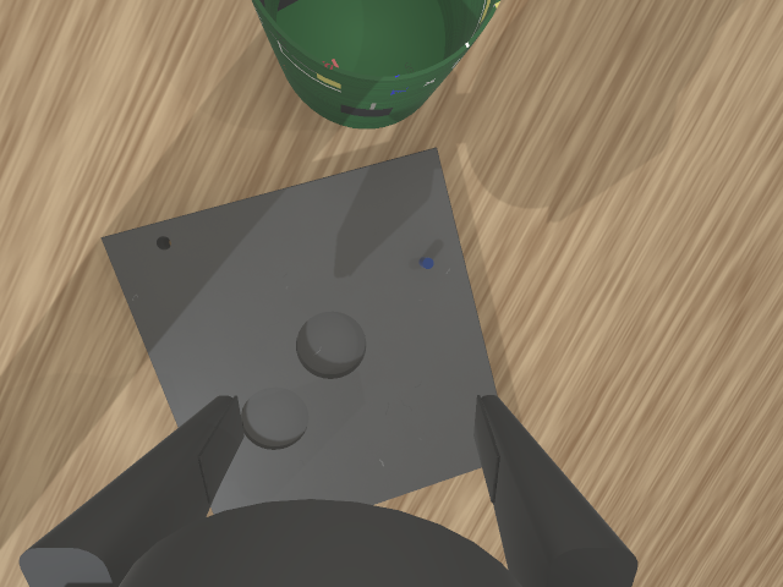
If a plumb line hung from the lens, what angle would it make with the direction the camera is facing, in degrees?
Around 11 degrees.
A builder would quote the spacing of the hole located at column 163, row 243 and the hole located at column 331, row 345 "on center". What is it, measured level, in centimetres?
Around 8.9cm.
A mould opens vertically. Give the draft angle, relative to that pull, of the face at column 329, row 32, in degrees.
Around 90 degrees.
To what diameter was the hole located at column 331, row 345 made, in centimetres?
Around 3.4cm.
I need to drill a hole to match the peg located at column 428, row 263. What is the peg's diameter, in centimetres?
Around 0.5cm.
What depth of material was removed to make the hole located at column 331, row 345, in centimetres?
Around 0.6cm.
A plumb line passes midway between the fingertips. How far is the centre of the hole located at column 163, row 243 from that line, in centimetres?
Around 10.2cm.
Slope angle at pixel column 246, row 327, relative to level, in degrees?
Around 0 degrees.
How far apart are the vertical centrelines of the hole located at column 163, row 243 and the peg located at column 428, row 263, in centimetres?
Around 12.0cm.
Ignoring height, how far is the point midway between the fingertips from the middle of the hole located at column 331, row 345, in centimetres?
Around 1.3cm.
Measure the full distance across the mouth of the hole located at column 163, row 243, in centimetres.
Around 0.6cm.
